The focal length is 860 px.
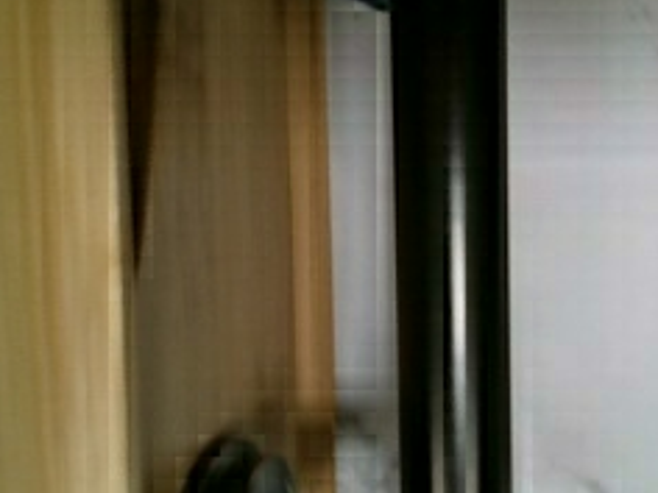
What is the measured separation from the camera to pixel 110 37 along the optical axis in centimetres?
11.9

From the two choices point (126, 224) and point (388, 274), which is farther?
point (388, 274)

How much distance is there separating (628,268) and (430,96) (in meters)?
0.108

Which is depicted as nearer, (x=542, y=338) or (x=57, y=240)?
(x=57, y=240)

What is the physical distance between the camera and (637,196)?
0.227 m

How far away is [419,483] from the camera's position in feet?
0.515

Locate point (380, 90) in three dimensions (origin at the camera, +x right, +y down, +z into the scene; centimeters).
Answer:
(1.4, -4.4, 23.9)

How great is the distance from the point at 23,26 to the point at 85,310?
39 mm

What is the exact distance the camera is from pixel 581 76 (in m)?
0.228

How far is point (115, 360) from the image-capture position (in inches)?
4.78

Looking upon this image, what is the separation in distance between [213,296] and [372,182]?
0.087m

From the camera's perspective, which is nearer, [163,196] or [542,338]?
[163,196]

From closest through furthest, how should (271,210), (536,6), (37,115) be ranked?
(37,115) < (271,210) < (536,6)

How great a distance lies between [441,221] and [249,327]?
0.058 meters

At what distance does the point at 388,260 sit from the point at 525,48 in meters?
0.070

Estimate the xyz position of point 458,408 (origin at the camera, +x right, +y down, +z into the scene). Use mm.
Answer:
(23, 29, 154)

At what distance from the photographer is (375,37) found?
9.39 inches

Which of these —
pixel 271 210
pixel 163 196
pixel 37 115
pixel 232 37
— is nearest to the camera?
pixel 37 115

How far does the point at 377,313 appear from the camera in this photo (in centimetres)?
24.6

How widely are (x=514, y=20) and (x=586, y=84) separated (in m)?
0.027

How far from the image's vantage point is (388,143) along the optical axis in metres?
0.240

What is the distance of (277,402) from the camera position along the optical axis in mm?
212

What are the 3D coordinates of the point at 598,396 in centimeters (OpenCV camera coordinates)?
(7.5, 4.2, 23.5)
